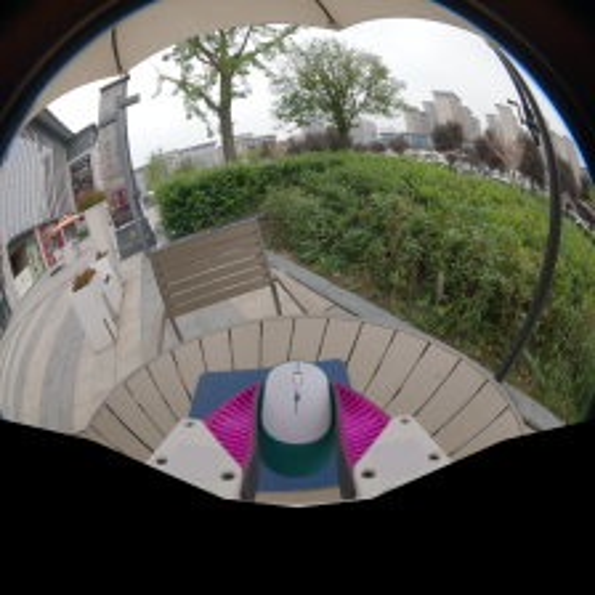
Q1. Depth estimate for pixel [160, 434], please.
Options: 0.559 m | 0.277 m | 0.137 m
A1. 0.277 m

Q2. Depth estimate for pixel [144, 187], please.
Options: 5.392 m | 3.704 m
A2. 3.704 m

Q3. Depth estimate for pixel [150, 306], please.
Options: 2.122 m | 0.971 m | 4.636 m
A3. 2.122 m

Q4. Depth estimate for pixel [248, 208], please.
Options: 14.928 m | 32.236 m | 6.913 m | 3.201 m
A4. 3.201 m

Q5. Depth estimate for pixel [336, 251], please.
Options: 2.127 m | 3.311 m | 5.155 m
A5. 2.127 m

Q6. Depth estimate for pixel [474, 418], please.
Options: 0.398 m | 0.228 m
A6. 0.228 m

